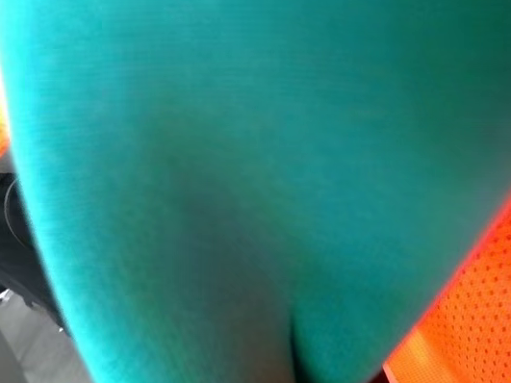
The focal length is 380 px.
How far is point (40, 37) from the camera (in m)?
0.046
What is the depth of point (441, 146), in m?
0.056
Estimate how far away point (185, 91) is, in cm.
5.0
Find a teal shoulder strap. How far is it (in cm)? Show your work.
Position in the image: (235, 209)
Edges: (28, 218), (489, 218)
Apparent size = 489 - 28 = 461 px
Physical size ≈ 6.8 cm
Depth = focal length · physical size / apparent size = 380 · 6.8 / 461 = 5.6 cm
